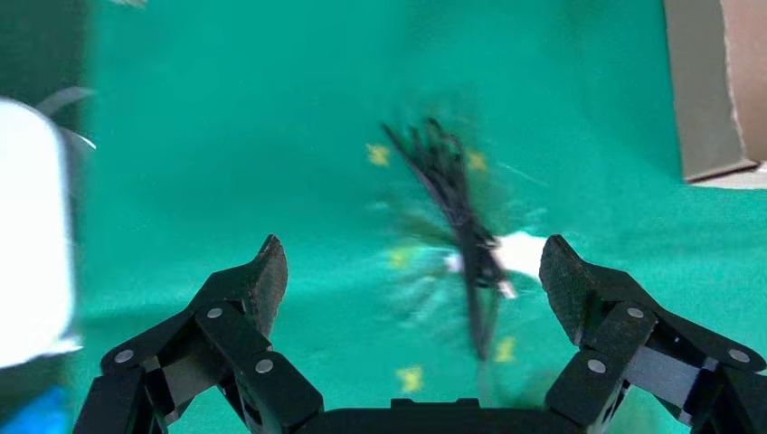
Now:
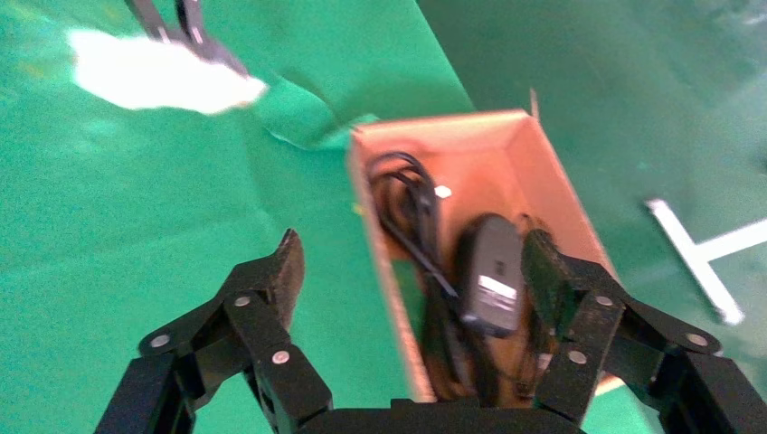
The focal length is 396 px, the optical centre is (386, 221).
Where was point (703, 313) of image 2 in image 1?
out of view
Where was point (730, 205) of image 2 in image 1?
out of view
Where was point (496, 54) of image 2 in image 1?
out of view
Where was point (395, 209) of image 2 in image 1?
out of view
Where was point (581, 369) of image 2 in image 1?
on the gripper
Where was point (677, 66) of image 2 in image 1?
out of view
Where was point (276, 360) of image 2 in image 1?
on the gripper
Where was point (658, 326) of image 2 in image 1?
on the gripper
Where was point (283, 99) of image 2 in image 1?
out of view
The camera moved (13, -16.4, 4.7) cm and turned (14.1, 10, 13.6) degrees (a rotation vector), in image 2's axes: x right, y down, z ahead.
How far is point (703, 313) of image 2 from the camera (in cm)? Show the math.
In image 1: out of view, so can't triangulate
Depth ≈ 129.0 cm
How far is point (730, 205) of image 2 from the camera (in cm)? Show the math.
In image 1: out of view, so can't triangulate
Depth ≈ 154.9 cm
